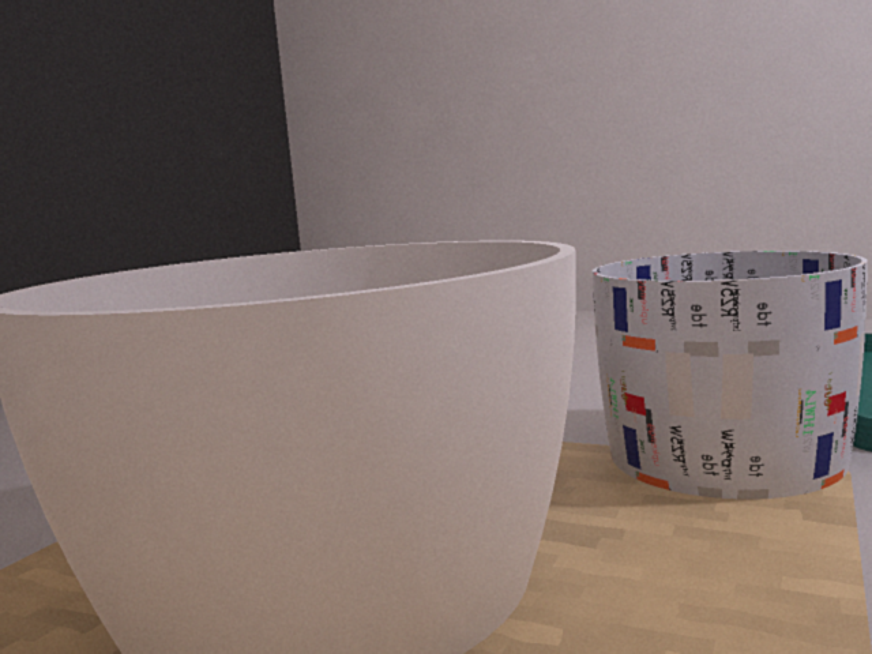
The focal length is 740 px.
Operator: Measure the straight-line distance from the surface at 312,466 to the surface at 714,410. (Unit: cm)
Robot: About 18.5 centimetres
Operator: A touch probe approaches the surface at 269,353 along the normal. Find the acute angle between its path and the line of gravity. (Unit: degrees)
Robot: About 88°
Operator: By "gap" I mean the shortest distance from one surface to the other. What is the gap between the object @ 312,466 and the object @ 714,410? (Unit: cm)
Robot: About 4.5 centimetres
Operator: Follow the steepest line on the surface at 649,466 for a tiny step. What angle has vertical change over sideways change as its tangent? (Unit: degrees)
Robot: About 83°
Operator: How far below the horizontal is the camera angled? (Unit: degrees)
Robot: About 10°
